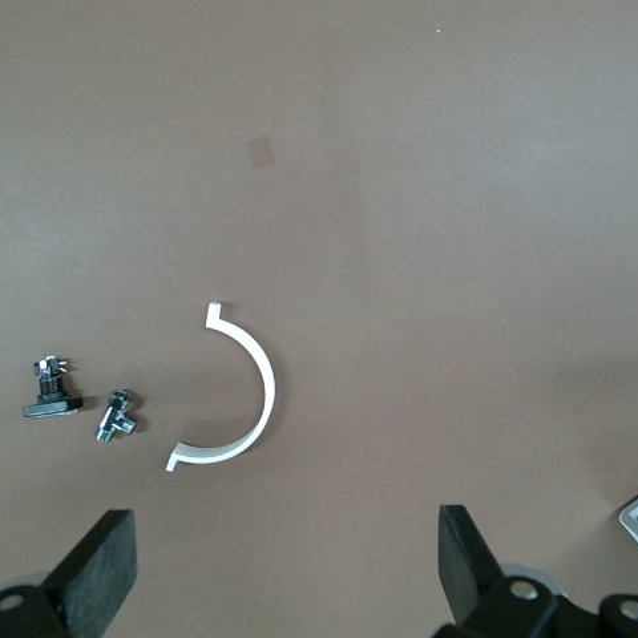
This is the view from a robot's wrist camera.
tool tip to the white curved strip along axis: 16 inches
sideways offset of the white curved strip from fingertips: 5 inches left
